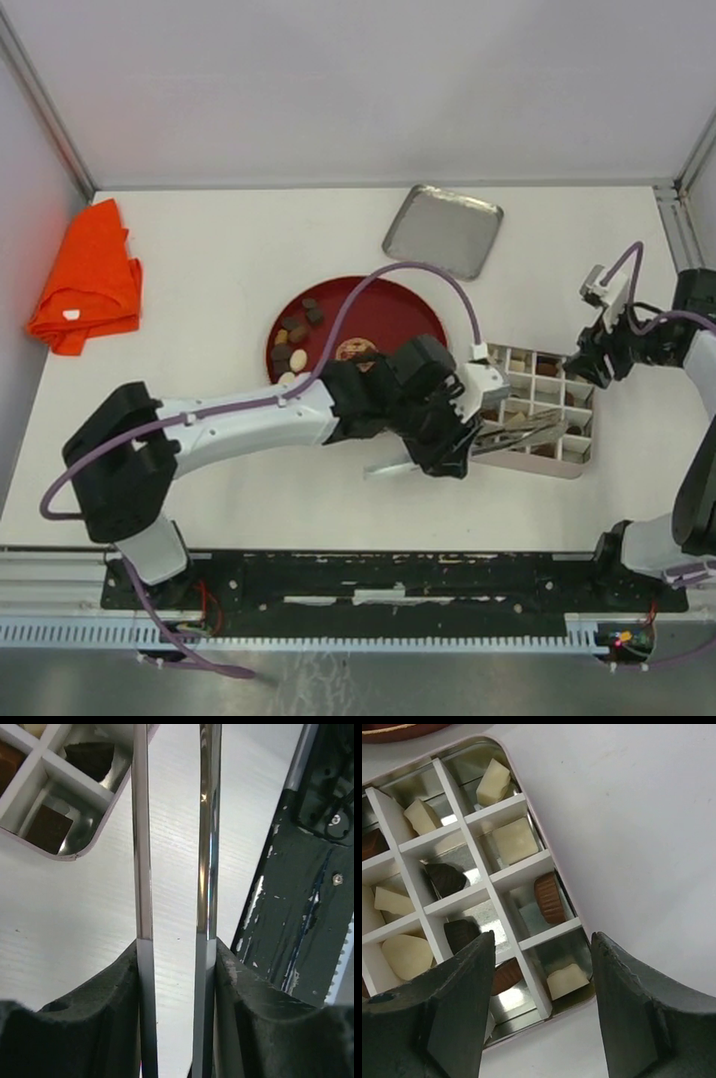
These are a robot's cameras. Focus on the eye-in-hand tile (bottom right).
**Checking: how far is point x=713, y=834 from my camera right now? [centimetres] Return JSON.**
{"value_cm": 24.6}

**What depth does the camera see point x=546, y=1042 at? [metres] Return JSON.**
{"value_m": 0.239}

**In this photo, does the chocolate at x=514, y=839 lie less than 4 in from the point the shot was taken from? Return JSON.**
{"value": false}

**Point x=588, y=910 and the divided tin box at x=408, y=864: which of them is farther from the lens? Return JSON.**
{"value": "point x=588, y=910"}

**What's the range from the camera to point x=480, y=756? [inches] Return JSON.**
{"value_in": 8.7}

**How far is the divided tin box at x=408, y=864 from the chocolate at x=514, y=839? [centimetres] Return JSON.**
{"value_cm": 7.2}

